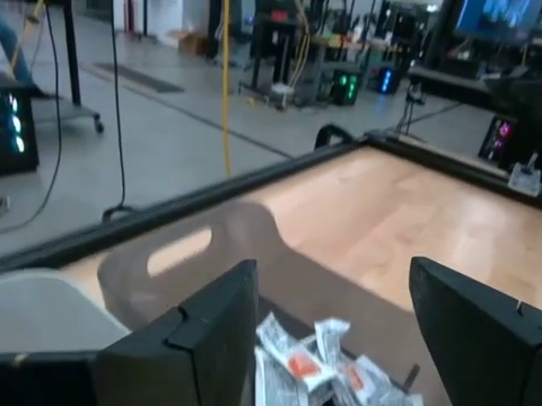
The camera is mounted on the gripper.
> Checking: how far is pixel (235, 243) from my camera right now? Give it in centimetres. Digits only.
38.1
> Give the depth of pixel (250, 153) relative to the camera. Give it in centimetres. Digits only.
275.1
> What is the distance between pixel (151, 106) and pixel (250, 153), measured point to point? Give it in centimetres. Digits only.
117.2
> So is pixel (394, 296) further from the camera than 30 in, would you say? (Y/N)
N.
